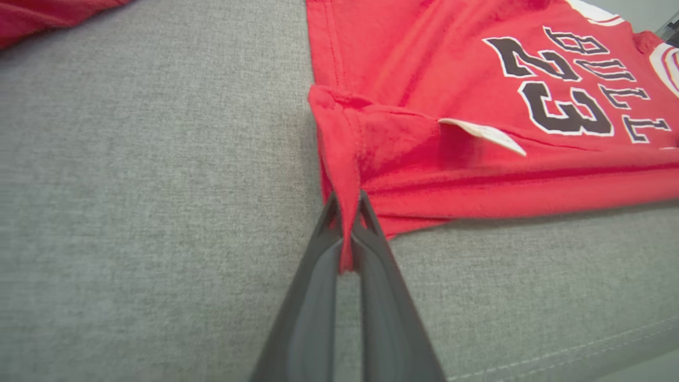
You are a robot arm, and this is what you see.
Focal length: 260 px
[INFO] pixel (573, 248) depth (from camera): 5.2 inches
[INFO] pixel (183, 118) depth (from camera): 4.5 inches
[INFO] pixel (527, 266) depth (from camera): 4.8 inches
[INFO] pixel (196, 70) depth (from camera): 5.0 inches
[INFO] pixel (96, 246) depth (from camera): 3.5 inches
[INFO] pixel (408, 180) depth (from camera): 4.8 inches
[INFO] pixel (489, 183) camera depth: 5.4 inches
